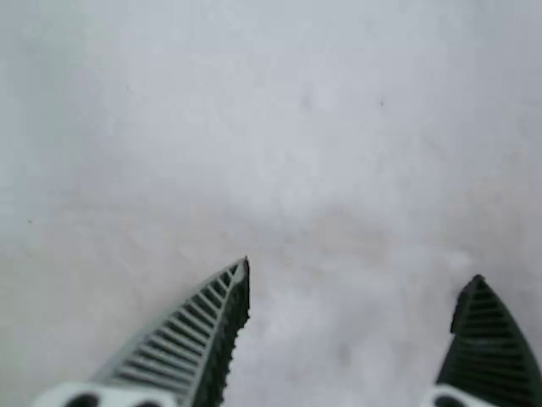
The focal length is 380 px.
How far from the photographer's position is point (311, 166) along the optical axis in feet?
0.505

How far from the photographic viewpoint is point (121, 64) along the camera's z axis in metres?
0.162

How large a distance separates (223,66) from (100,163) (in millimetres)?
65

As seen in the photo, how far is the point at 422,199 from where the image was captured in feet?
0.494

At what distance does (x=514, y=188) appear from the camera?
0.488 feet

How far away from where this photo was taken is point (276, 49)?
15.8 cm

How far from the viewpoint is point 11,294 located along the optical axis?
0.157m

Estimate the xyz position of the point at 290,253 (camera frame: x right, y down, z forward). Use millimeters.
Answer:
(8, 20, 152)

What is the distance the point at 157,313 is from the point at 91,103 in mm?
91

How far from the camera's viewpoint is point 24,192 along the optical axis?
16.0 cm

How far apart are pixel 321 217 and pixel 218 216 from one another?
4.1 cm

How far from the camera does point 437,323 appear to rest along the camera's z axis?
14.6cm

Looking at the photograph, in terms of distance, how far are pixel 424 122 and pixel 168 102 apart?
0.342 ft

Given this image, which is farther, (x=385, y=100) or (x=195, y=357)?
(x=385, y=100)

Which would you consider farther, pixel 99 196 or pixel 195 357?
pixel 99 196

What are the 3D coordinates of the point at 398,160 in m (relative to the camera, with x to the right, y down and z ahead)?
(0.051, -0.017, 0.152)

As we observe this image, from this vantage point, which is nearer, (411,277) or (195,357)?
(195,357)

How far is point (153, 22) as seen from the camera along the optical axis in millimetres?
162

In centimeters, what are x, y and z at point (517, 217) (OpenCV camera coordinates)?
(9.5, 0.6, 14.8)

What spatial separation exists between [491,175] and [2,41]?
0.212 metres

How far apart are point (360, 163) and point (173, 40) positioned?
93mm
